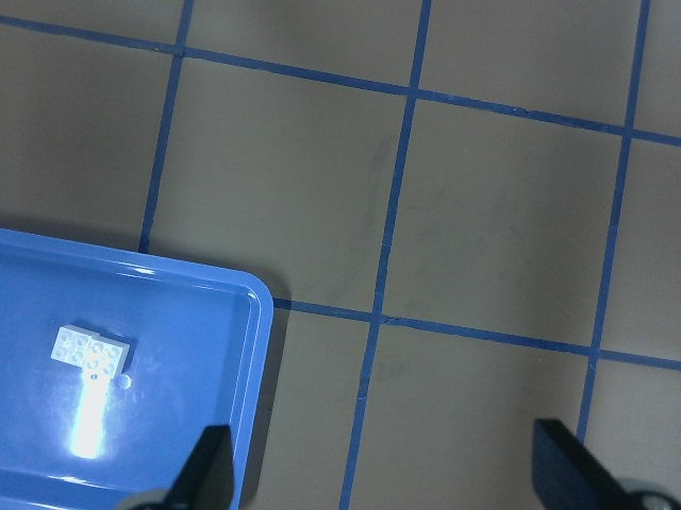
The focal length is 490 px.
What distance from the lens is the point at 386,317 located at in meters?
0.515

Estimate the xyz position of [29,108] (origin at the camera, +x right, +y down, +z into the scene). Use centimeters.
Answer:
(-31.5, -14.7, 49.5)

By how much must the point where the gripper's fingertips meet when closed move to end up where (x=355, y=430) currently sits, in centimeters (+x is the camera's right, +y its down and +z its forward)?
(0.2, 12.5, 35.3)

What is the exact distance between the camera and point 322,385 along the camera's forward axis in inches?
20.12

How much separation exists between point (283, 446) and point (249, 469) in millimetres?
41

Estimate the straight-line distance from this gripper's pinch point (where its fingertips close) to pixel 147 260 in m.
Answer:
0.369

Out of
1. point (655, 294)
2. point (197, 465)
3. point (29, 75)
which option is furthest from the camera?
point (655, 294)

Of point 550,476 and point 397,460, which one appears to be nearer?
point 550,476

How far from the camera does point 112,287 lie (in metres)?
0.498

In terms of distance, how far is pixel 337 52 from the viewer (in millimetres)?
512

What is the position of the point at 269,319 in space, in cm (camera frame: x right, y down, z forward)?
(-7.0, 6.2, 47.6)

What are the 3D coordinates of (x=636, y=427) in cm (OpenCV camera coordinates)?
(31.7, 18.6, 53.1)

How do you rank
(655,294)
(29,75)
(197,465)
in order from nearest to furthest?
1. (197,465)
2. (29,75)
3. (655,294)

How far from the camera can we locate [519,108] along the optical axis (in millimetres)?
523

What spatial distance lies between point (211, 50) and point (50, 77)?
0.163 meters

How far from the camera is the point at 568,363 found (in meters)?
0.526

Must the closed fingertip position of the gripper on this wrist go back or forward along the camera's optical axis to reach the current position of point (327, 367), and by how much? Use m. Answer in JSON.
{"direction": "forward", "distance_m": 0.351}

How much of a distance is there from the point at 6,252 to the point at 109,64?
8.45 inches

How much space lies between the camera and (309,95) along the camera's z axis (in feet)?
1.673

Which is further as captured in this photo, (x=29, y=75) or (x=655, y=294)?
(x=655, y=294)

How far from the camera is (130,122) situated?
19.71 inches

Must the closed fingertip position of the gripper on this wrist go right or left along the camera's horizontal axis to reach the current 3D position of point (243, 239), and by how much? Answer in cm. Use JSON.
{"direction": "left", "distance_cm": 11.4}

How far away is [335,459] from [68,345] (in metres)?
0.288

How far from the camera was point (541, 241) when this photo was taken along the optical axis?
20.63 inches

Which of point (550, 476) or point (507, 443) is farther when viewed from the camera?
point (507, 443)

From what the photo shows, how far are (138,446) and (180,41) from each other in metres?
0.414

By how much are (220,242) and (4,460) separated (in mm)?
308
